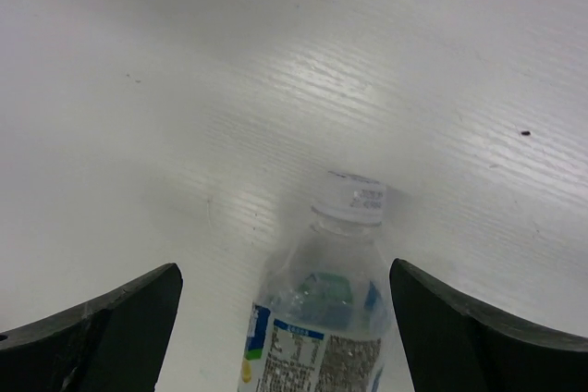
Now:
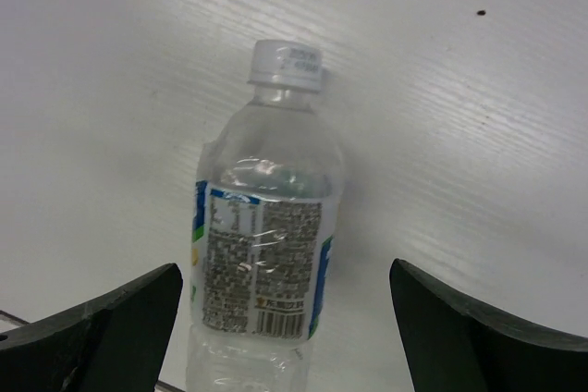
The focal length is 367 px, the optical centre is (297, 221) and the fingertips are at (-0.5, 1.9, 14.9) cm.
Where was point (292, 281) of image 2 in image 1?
out of view
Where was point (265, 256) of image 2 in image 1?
[322, 386]
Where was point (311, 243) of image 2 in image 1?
[367, 375]
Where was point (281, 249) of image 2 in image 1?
[339, 380]
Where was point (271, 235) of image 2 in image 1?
[330, 367]
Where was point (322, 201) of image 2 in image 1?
[381, 337]
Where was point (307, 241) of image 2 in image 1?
[364, 374]
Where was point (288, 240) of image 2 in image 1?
[347, 373]
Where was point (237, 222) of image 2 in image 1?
[298, 353]
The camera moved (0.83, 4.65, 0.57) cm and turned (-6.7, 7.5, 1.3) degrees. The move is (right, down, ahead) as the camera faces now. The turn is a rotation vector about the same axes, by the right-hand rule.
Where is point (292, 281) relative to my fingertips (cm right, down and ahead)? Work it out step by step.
In image 1: out of view, so can't triangulate
Depth ≈ 15.6 cm
Right of the camera = (x − centre x) × depth / focal length = (292 − 297) × 15.6 / 367 = -0.2 cm
Down from the camera = (y − centre y) × depth / focal length = (281 − 221) × 15.6 / 367 = 2.6 cm
Offset = (right, down, depth) − fingertips = (-0.2, 2.6, 15.6) − (-0.5, 1.9, 14.9) = (0.3, 0.7, 0.7) cm
Would closing now pinch that exact spot? yes
